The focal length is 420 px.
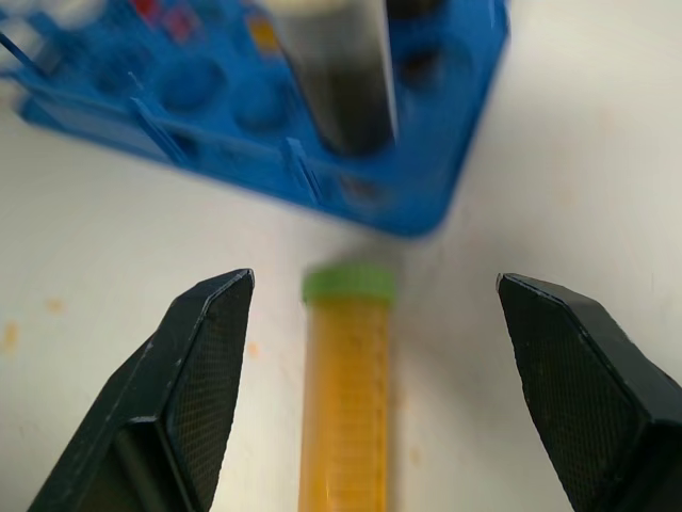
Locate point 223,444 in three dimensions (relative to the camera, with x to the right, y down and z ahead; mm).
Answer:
(-21, 35, 76)

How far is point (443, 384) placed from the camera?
15.2cm

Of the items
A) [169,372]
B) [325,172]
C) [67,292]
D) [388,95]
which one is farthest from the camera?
[67,292]

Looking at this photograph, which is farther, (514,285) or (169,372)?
(514,285)

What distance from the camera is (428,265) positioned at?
17.4cm

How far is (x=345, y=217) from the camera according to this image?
183 millimetres

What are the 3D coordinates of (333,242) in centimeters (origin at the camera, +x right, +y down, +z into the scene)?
(-0.2, -0.4, 18.6)

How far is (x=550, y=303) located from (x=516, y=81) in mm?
152

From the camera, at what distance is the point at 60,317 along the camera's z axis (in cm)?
19.6

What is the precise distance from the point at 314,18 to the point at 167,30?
0.441ft

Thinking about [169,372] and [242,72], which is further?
[242,72]

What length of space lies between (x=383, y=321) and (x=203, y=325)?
0.084m

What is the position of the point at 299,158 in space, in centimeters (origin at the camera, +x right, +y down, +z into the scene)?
(-1.4, -3.5, 15.7)

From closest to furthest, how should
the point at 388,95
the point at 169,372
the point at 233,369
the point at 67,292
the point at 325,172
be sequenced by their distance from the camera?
the point at 169,372, the point at 233,369, the point at 388,95, the point at 325,172, the point at 67,292

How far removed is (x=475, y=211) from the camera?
179 millimetres

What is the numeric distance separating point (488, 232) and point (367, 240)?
51mm

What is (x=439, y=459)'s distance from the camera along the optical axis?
0.470ft

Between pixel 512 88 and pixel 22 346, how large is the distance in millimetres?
259

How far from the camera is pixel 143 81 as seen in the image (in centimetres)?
18.4

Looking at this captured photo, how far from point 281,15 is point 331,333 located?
9.4 centimetres

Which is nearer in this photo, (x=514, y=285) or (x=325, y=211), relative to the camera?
(x=514, y=285)

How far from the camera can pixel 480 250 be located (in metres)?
0.173

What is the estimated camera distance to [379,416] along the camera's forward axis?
0.134 meters
